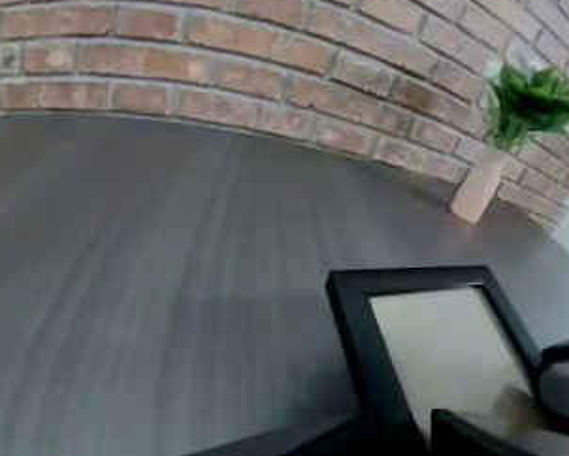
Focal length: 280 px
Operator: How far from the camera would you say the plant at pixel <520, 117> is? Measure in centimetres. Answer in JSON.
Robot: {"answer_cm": 27.7}
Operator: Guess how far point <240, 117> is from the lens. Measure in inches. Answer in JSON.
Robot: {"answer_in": 20.2}
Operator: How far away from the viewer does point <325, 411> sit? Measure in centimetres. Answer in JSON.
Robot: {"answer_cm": 13.6}
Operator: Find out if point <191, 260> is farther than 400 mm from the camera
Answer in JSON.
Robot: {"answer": false}
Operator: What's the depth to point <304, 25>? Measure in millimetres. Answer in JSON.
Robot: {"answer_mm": 438}
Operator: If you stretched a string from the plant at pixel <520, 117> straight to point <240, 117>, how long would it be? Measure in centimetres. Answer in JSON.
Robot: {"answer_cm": 43.7}
